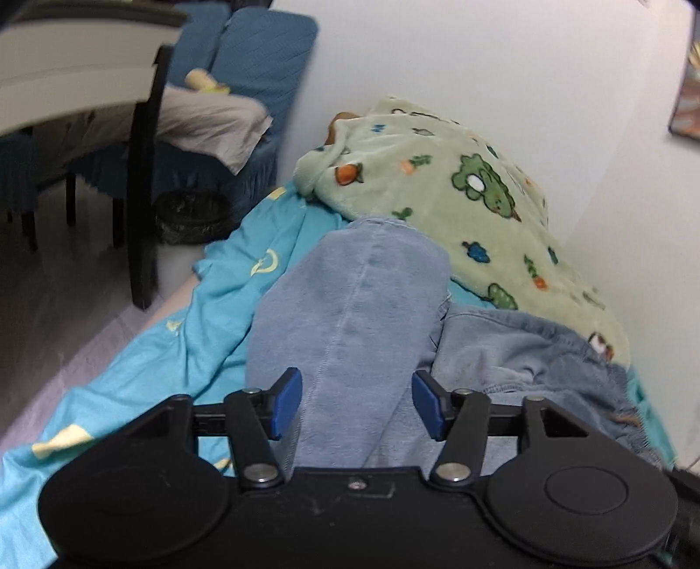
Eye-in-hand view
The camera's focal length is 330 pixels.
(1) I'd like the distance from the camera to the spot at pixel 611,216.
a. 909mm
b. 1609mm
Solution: a.
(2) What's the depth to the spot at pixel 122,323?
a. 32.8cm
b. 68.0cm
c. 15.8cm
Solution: b.
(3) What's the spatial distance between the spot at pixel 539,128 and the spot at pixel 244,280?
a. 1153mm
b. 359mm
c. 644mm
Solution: a.
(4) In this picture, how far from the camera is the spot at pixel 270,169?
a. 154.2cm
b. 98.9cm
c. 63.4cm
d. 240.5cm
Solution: b.
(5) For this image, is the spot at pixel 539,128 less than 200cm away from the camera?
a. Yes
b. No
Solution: a.
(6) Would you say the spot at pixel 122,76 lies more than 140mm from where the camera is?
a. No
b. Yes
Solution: b.
